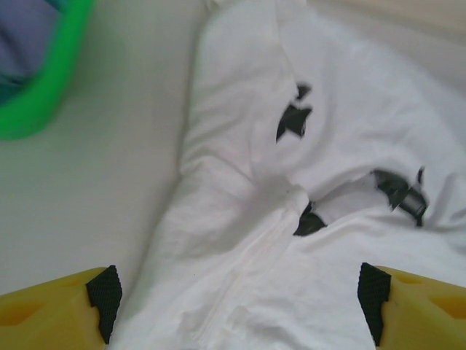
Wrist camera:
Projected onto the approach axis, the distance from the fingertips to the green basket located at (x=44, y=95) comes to 4.7 inches.
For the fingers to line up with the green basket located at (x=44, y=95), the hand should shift 5.0 inches left.
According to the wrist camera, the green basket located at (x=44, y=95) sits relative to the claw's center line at 1.5 inches up.
